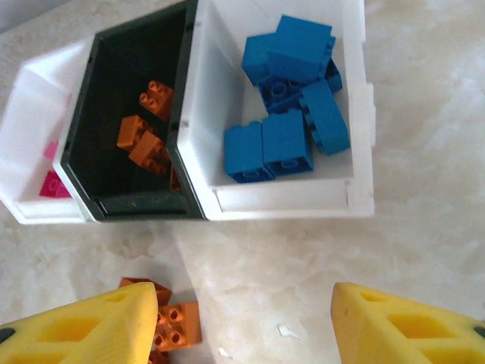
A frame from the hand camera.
1. The gripper must shift which way to line up with the orange brick seen at x=164, y=293, left or right?
Left.
2. The gripper must shift which way to line up with the orange-brown brick seen at x=177, y=331, left or right?
Left.
3. The gripper must shift which way to line up with the blue brick seen at x=286, y=151, left or right?
Right.
4. The gripper must shift which way to line up with the black bin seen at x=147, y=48, left or right?
Left.
5. Along the gripper's pointing direction, how far is the fingertip plane from the orange brick seen at x=164, y=293?
About 11.8 cm.
